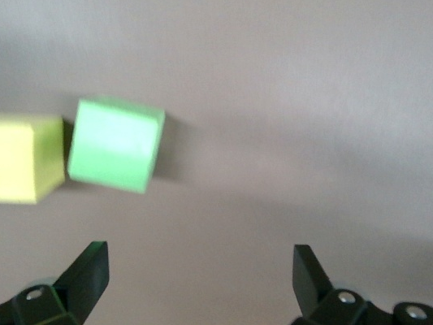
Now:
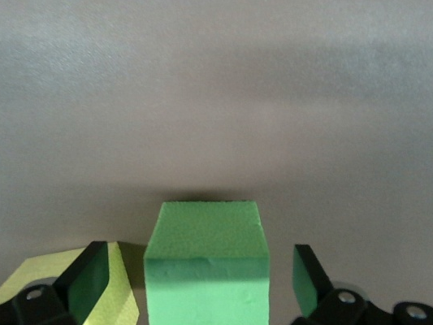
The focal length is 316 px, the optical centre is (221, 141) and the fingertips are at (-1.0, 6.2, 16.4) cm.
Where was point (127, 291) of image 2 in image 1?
[59, 149]
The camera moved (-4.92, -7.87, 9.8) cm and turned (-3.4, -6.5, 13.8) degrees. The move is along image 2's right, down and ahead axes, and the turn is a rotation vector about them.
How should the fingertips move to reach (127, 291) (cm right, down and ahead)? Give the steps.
Same point in image 1: (59, 149)
Lens distortion: small
Without the rotation = (59, 149) rotated by (3.4, 6.5, -13.8) degrees = (106, 163)
Disparity in y = 163 - 291 = -128 px
Pixels from centre = 163 - 141 = 22 px
Depth = (focal length · move down - pixels from centre · move ahead) / disparity = (316 · (-7.87) - 22 · 9.8) / (-128) = (-2486.92 - 215.6) / (-128) = -2702.52 / (-128) = 21.1 cm
Right of the camera = (x - centre x) · depth / focal length = (127 - 221) · 21.1 / 316 = -6.3 cm
Down from the camera = (y - centre y) · depth / focal length = (291 - 141) · 21.1 / 316 = 10.0 cm
Offset = (right, down, depth) - fingertips = (-6.3, 10.0, 21.1) - (-1.0, 6.2, 16.4) = (-5.3, 3.8, 4.7) cm
Between the fingers? no
